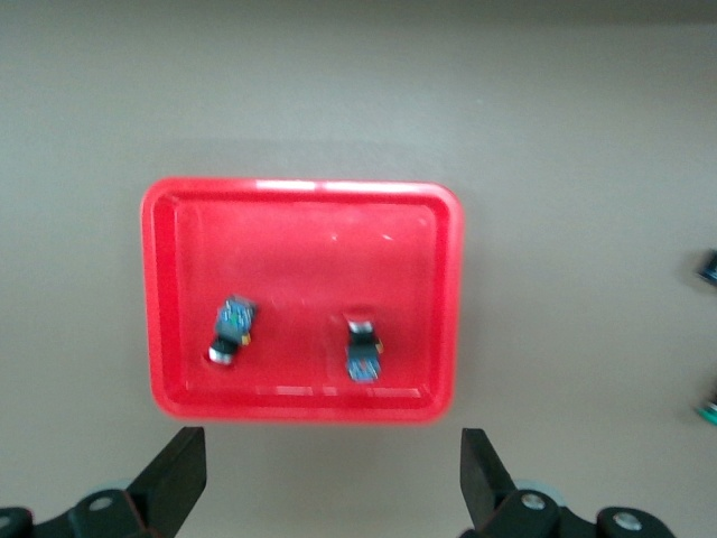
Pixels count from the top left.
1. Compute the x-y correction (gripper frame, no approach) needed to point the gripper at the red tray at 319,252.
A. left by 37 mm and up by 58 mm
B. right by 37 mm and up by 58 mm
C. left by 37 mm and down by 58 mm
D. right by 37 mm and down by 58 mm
A
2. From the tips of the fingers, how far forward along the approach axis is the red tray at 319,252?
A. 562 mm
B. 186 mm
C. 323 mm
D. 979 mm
C
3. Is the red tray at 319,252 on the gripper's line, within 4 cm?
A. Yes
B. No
B
